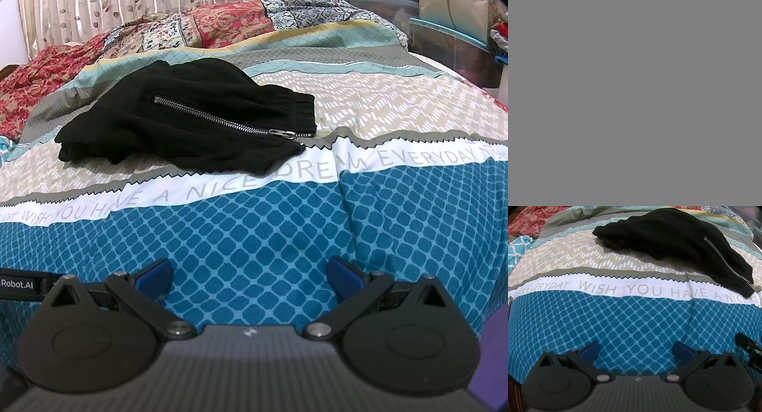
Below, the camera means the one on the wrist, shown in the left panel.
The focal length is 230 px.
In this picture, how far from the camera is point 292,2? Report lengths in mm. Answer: around 579 mm
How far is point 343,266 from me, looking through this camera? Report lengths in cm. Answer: around 10.5 cm
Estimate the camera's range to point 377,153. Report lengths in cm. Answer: around 19.0 cm
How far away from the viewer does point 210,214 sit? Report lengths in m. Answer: around 0.169 m
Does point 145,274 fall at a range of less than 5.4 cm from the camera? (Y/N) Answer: N
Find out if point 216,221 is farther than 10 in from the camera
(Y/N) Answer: N
